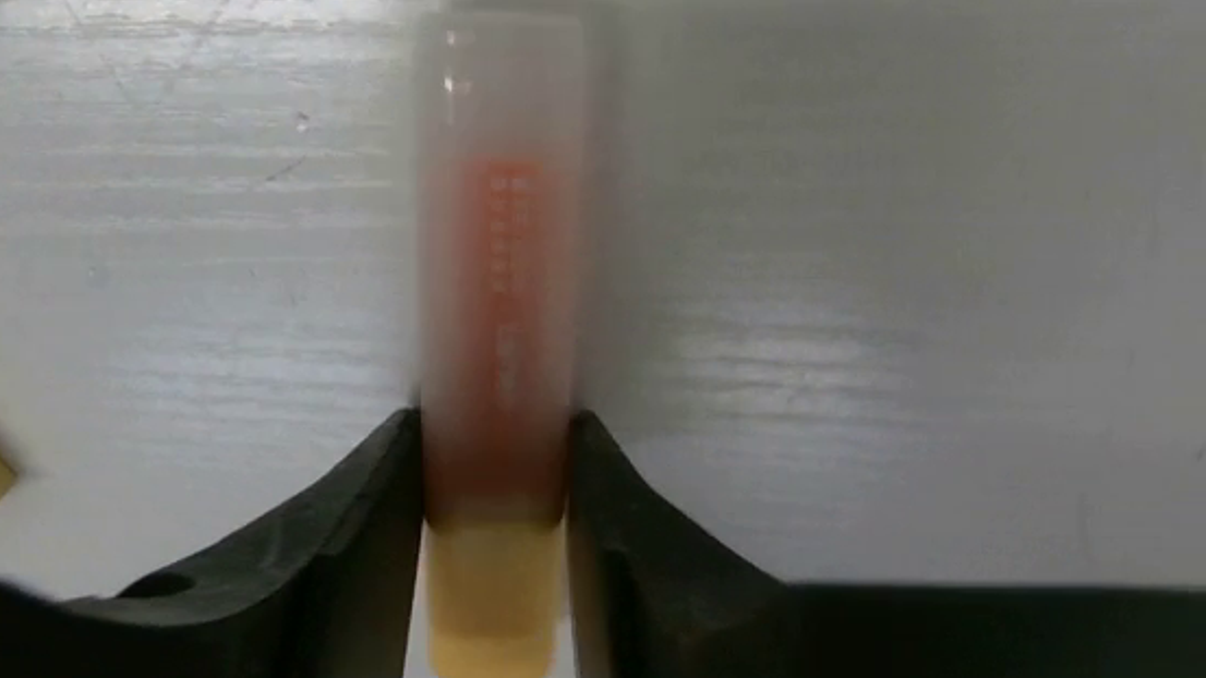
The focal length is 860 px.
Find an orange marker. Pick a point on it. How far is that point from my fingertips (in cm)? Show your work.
Where the fingertips would meet: at (493, 430), depth ≈ 14.9 cm
Orange marker: at (504, 103), depth ≈ 11.6 cm
Ahead = object depth - fingertip depth = 11.6 - 14.9 = -3.3 cm
Right of the fingertips ≈ 0.3 cm
Down from the fingertips ≈ -4.9 cm
Total distance = √(ahead² + right² + down²) = √((-3.3)² + 0.3² + (-4.9)²) = 5.9 cm
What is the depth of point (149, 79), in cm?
12.5
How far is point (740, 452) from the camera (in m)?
0.149
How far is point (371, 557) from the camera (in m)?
0.094
